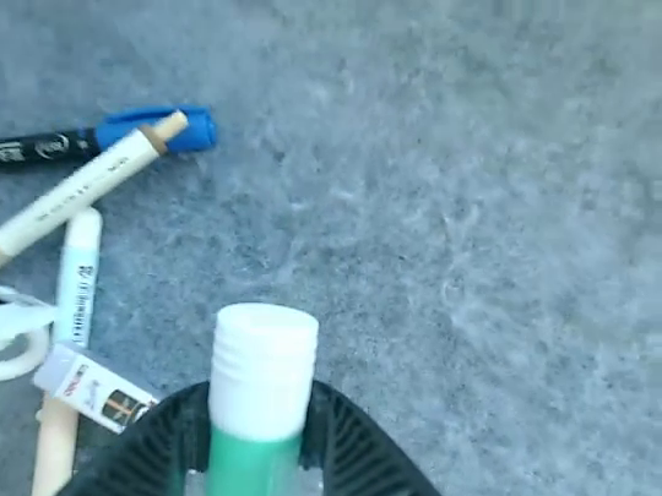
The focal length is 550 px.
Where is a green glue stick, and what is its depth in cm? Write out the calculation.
Pixel: (260, 368)
Endpoints: (209, 443), (298, 452)
Size in pixels = √((298 − 209)² + (452 − 443)²) = 89 px
Real size ≈ 1.9 cm
Depth = focal length × real size ÷ size in pixels = 550 × 1.9 ÷ 89 = 11.7 cm
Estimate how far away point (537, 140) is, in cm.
18.7
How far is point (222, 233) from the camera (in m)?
0.196
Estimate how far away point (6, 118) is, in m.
0.207
